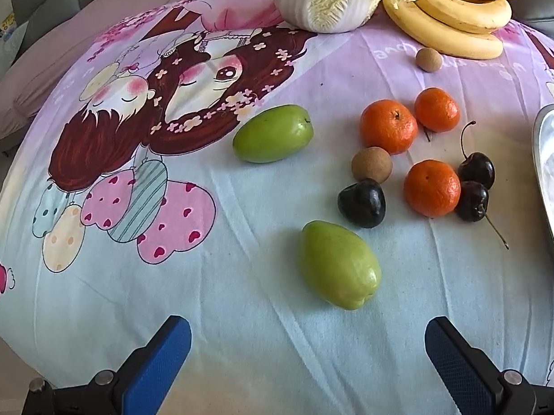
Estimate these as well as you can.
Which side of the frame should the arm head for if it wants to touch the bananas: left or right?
right

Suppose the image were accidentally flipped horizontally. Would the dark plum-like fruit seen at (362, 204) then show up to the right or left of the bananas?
right

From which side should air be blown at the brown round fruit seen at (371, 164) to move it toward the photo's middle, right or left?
right

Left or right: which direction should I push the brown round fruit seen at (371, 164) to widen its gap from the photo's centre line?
right

